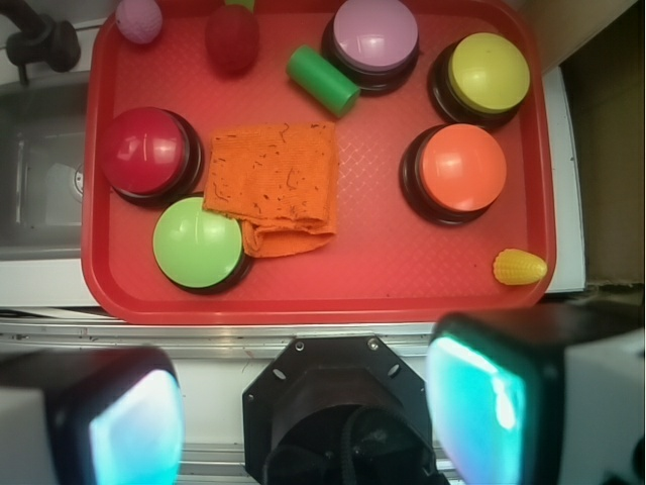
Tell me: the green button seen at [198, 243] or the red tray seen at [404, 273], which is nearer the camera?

The nearer one is the green button.

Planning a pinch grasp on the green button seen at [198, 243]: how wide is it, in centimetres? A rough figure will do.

I'd estimate 8 cm.

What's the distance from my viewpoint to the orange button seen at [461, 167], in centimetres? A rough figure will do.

It's 26 cm away.

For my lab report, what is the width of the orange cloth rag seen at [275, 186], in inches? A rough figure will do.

The orange cloth rag seen at [275, 186]: about 4 in.

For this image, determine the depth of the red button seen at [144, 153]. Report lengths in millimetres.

I'd say 256 mm.

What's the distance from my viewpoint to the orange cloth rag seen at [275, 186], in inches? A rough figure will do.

Close to 11 in.

